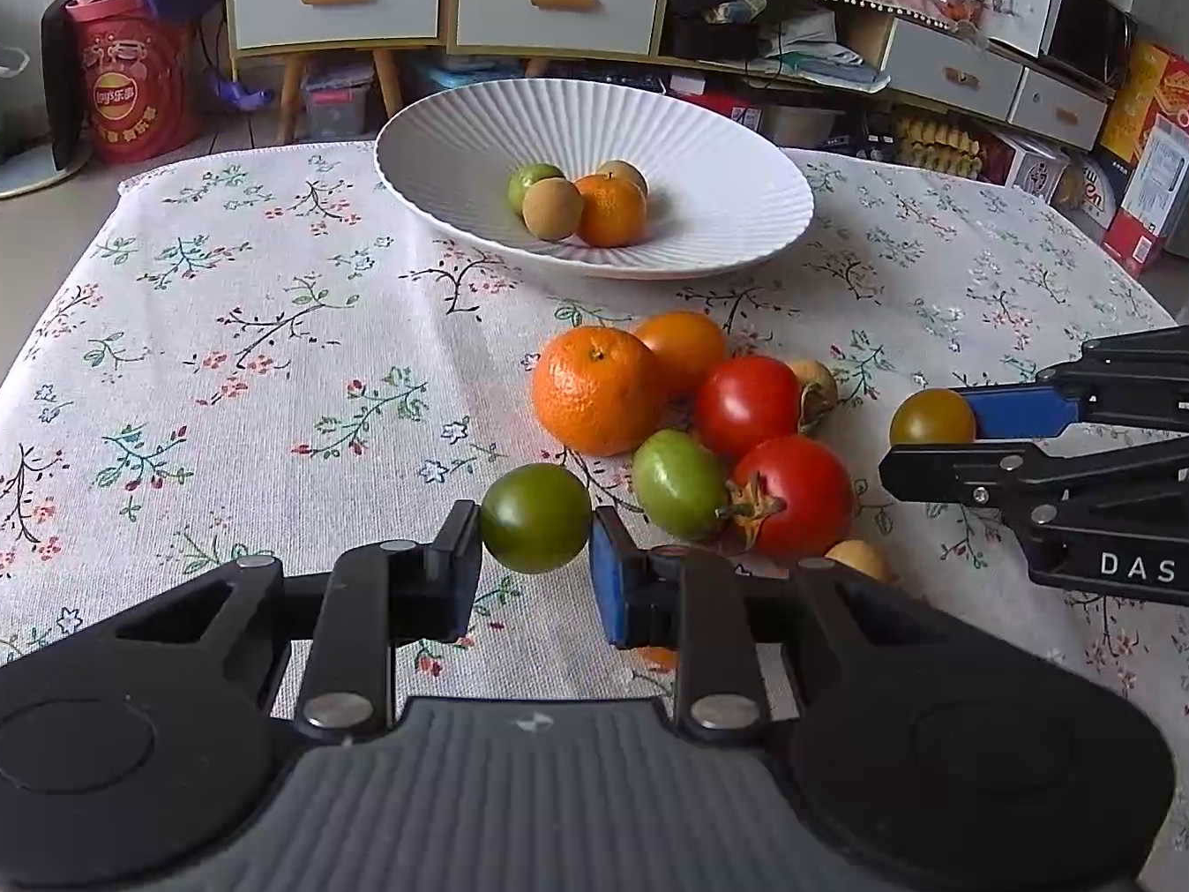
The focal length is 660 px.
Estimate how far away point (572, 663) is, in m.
0.158
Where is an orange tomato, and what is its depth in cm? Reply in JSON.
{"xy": [687, 343], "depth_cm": 22.1}
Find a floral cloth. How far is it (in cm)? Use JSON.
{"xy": [266, 363], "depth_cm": 23.2}
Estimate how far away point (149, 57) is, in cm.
96.1
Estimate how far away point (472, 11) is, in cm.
100.2
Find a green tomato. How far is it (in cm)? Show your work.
Pixel: (535, 514)
Endpoints: (525, 465), (546, 571)
Size in the image = sqrt((546 - 525)**2 + (571 - 465)**2) = 108 px
Real size ~ 2.5 cm
Distance = focal length * real size / size in the image = 660 * 2.5 / 108 = 15.3 cm
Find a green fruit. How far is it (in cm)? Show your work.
Pixel: (677, 479)
Endpoints: (641, 446), (719, 525)
Size in the image = sqrt((719 - 641)**2 + (525 - 446)**2) = 111 px
Real size ~ 3.3 cm
Distance = focal length * real size / size in the image = 660 * 3.3 / 111 = 19.6 cm
